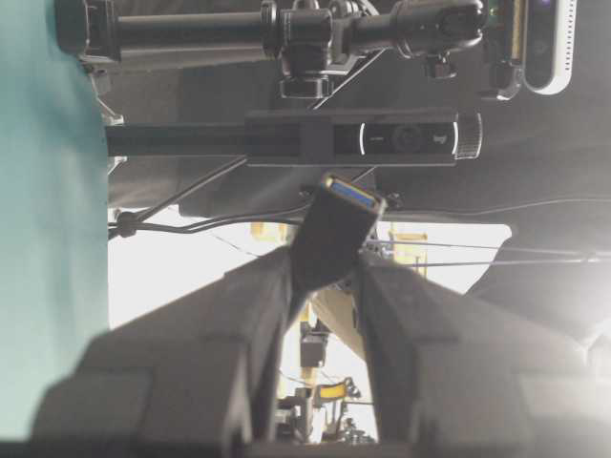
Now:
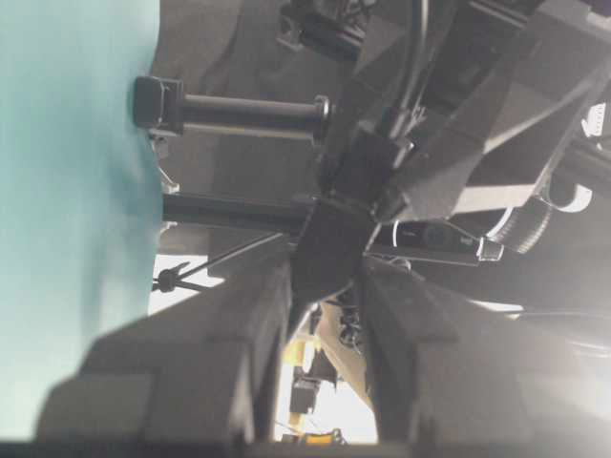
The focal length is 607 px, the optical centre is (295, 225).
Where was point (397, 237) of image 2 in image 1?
[364, 143]
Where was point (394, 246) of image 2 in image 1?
[363, 154]
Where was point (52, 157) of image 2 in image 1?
out of view
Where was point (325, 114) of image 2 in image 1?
[272, 19]
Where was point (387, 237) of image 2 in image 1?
[354, 145]
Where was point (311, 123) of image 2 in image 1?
[259, 32]
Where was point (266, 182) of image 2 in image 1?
[232, 120]
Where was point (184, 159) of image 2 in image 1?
[143, 105]
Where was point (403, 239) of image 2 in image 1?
[371, 145]
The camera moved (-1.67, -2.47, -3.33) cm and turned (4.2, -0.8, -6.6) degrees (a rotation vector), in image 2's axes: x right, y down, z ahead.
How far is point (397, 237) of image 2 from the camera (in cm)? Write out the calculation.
Match in image 1: (364, 143)
Lens distortion: small
With the camera's turn undone = (364, 143) rotated by (-4.2, 0.8, 6.6) degrees = (378, 197)
Shift in y = 197 − 237 = -40 px
Pixels from centre = 197 − 225 = -28 px
Depth = (focal length × move down − pixels from centre × move ahead) / shift = (607 × (-2.47) − (-28) × (-3.33)) / (-40) = (-1499.29 − 93.24) / (-40) = -1592.53 / (-40) = 39.8 cm
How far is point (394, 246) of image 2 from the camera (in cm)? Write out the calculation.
Match in image 1: (363, 154)
Lens distortion: small
With the camera's turn undone = (363, 154) rotated by (-4.2, 0.8, 6.6) degrees = (376, 207)
Shift in y = 207 − 246 = -39 px
Pixels from centre = 207 − 225 = -18 px
Depth = (focal length × move down − pixels from centre × move ahead) / shift = (607 × (-2.47) − (-18) × (-3.33)) / (-39) = (-1499.29 − 59.94) / (-39) = -1559.23 / (-39) = 40.0 cm
